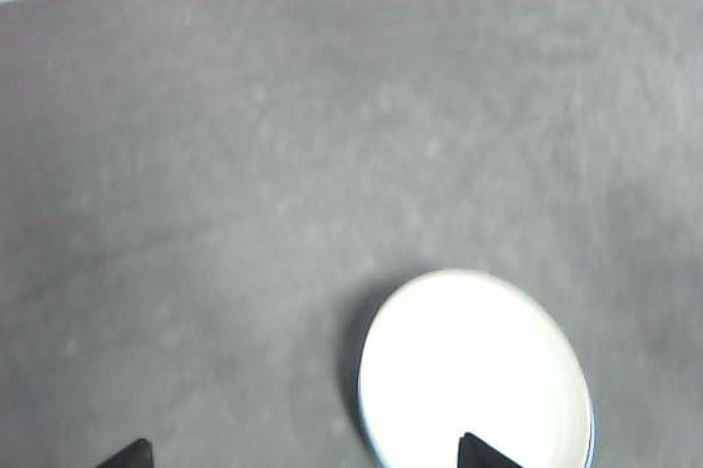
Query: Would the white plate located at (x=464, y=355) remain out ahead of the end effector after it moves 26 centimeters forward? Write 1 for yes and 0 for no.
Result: 1
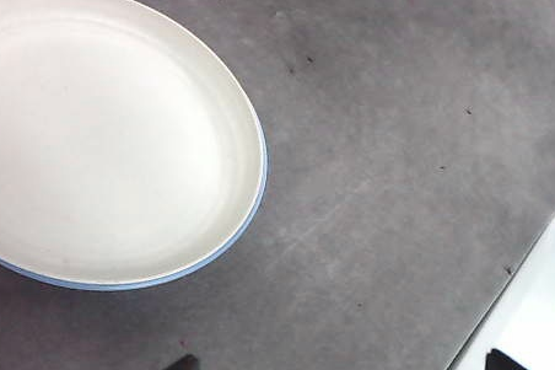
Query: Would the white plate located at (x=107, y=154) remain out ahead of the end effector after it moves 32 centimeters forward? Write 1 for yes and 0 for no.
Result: 0
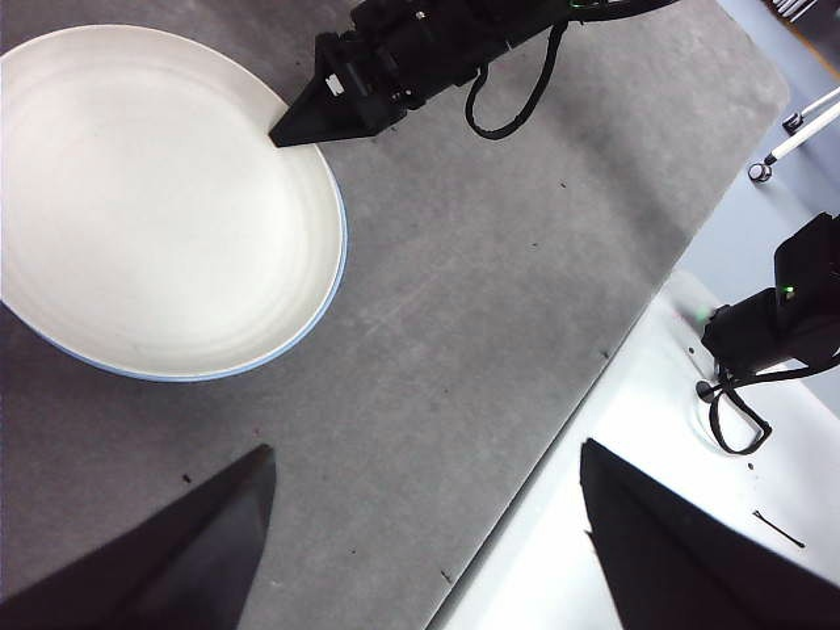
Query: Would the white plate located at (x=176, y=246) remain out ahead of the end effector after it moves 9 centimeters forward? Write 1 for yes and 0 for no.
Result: 1
